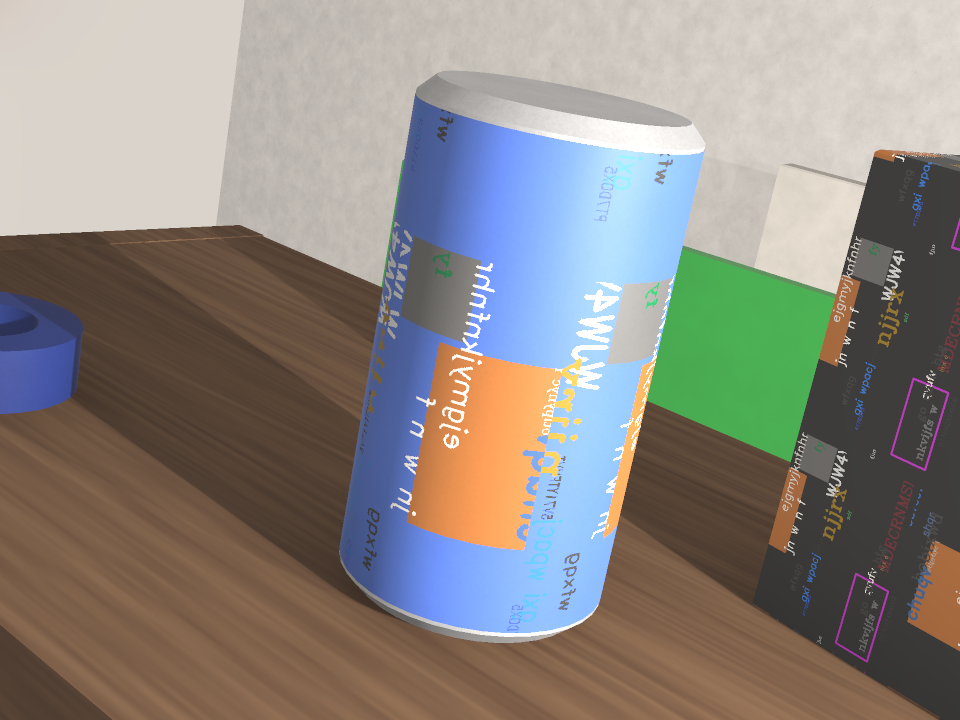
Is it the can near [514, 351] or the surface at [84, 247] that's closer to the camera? The can near [514, 351].
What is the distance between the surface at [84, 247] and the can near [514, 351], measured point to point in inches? 13.1 inches.
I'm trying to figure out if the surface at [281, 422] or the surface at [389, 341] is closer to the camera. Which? The surface at [389, 341].
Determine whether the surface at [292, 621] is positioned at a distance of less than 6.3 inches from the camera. No.
